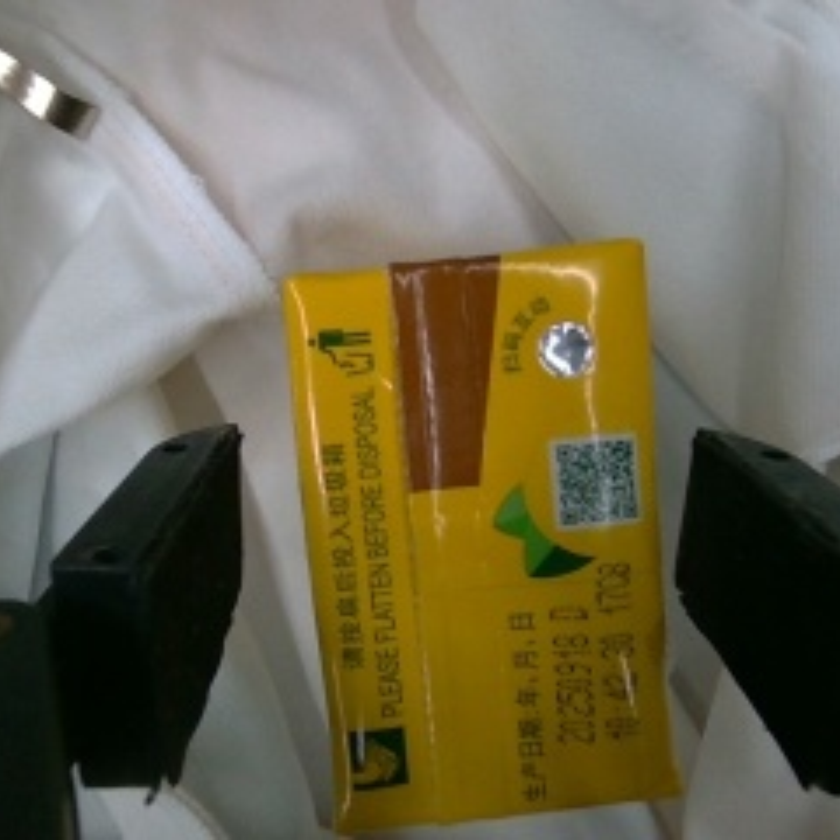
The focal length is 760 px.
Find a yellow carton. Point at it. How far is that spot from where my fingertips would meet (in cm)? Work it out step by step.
Where the fingertips would meet: pixel (447, 464), depth: about 11.2 cm
Yellow carton: pixel (467, 358), depth: about 8.2 cm
Ahead = object depth - fingertip depth = 8.2 - 11.2 = -3.0 cm
Right of the fingertips: about 0.0 cm
Down from the fingertips: about -1.3 cm
Straight-line distance = sqrt(ahead^2 + right^2 + down^2) = sqrt((-3.0)^2 + 0.0^2 + (-1.3)^2) = 3.3 cm
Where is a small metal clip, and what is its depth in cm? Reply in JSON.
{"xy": [57, 106], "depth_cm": 16.2}
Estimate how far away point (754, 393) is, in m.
0.16
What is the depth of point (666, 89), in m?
0.15
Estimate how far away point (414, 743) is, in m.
0.08
